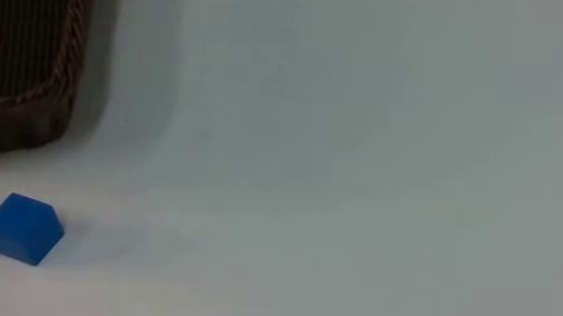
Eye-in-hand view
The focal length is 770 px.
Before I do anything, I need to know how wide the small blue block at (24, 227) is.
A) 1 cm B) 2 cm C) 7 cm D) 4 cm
D) 4 cm
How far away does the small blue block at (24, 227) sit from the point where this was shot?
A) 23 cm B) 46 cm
B) 46 cm
